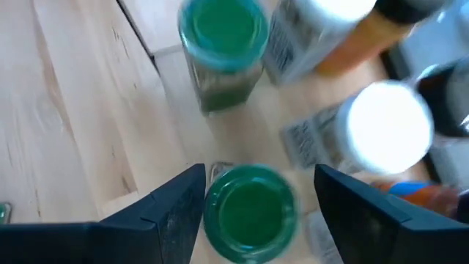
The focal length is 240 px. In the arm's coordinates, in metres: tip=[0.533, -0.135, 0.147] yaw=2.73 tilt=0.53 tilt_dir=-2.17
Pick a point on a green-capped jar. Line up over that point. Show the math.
Green-capped jar: at (250, 213)
Spot straight below the gripper: (261, 173)
Error right in the picture ≈ -0.005 m
Error up in the picture ≈ -0.018 m
Picture right, in the arm's axes = (cos(yaw), sin(yaw)) = (cos(2.73), sin(2.73)) = (-0.916, 0.400)
Picture up, in the arm's axes = (-sin(yaw), cos(yaw)) = (-0.400, -0.916)
Move = error right × picture right + error up × picture up = -0.005 × (-0.916, 0.400) + (-0.018) × (-0.400, -0.916) = (0.012, 0.014) m
Goal = tip + move = (0.533, -0.135) + (0.012, 0.014) = (0.545, -0.121) m
Length of the move = √(0.012² + 0.014²) = 0.018 m
Lined up already (within 0.02 m)? 0.018 < 0.02, so yes
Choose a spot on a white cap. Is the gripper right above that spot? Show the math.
White cap: at (388, 128)
Spot straight below the gripper: (261, 173)
Error right in the picture ≈ 0.062 m
Error up in the picture ≈ 0.021 m
Picture right, in the arm's axes = (cos(yaw), sin(yaw)) = (cos(2.73), sin(2.73)) = (-0.916, 0.400)
Picture up, in the arm's axes = (-sin(yaw), cos(yaw)) = (-0.400, -0.916)
Move = error right × picture right + error up × picture up = 0.062 × (-0.916, 0.400) + 0.021 × (-0.400, -0.916) = (-0.065, 0.006) m
Goal = tip + move = (0.533, -0.135) + (-0.065, 0.006) = (0.468, -0.129) m
Length of the move = √((-0.065)² + 0.006²) = 0.065 m
Lined up (within 0.02 m)? 0.065 ≥ 0.02, so no
